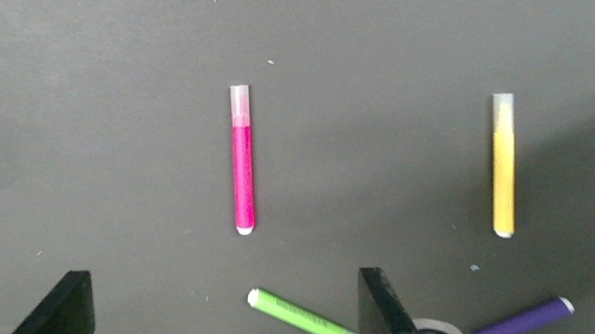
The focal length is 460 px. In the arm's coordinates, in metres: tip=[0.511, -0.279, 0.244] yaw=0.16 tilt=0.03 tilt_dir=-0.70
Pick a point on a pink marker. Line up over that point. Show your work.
Pink marker: at (241, 92)
Going straight down, the gripper lands at: (240, 167)
Error right in the picture ≈ 0.003 m
Error up in the picture ≈ 0.066 m
Picture right, in the arm's axes = (cos(yaw), sin(yaw)) = (cos(0.16), sin(0.16)) = (0.987, 0.159)
Picture up, in the arm's axes = (-sin(yaw), cos(yaw)) = (-0.159, 0.987)
Move = error right * picture right + error up * picture up = 0.003 * (0.987, 0.159) + 0.066 * (-0.159, 0.987) = (-0.008, 0.066) m
Target = tip + move = (0.511, -0.279) + (-0.008, 0.066) = (0.503, -0.213) m
Distance to move = sqrt((-0.008)^2 + 0.066^2) = 0.066 m
Lined up to begin with (within 0.02 m)? 0.066 >= 0.02, so no
